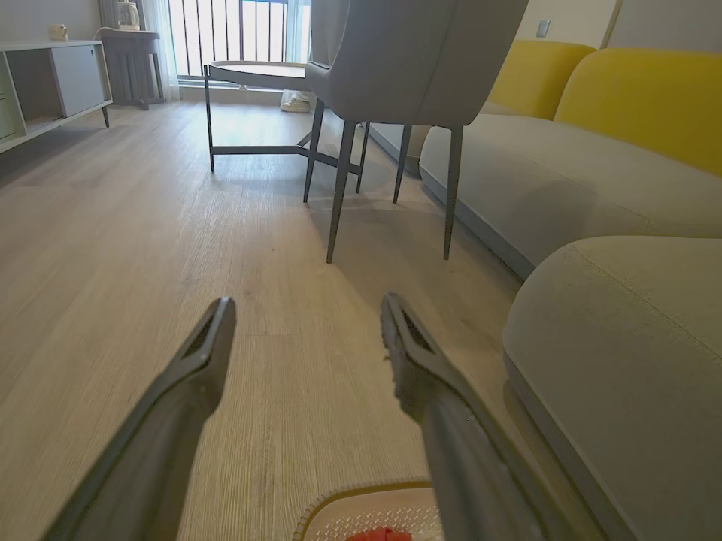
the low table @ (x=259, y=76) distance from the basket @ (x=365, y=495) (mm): 1394
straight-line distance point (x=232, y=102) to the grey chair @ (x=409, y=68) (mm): 3067
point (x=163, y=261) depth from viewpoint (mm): 1058
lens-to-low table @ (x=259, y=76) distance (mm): 1328
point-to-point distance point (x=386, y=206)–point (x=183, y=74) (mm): 3031
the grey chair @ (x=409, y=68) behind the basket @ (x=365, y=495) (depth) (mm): 441
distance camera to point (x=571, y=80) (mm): 1794
